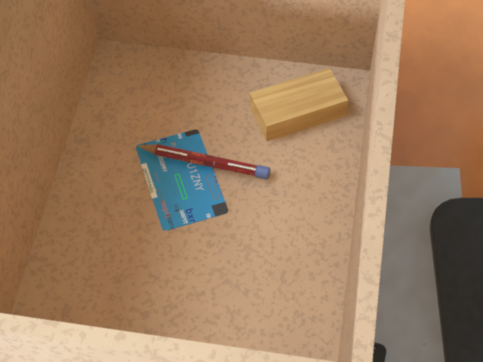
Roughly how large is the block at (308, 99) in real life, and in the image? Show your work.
Real size ≈ 7.6 cm
Edge pixels: (254, 118), (342, 89)
Apparent size = √((342 − 254)² + (118 − 89)²) = 93 px
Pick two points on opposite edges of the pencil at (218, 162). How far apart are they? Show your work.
Real size ≈ 11.0 cm
Edge pixels: (138, 146), (269, 173)
Apparent size = √((269 − 138)² + (173 − 146)²) = 134 px
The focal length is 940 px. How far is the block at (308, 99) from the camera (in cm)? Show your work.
Depth = focal length × real size ÷ apparent size = 940 × 7.6 ÷ 93 = 76.8 cm
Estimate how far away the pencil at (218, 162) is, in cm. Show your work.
Depth = focal length × real size ÷ apparent size = 940 × 11.0 ÷ 134 = 77.2 cm
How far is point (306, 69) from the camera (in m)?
0.813
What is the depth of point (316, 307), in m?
0.689
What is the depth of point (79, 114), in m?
0.789
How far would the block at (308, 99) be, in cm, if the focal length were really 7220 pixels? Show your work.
Depth = focal length × real size ÷ apparent size = 7220 × 7.6 ÷ 93 = 590.0 cm
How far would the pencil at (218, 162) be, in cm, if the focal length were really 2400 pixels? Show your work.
Depth = focal length × real size ÷ apparent size = 2400 × 11.0 ÷ 134 = 197.0 cm
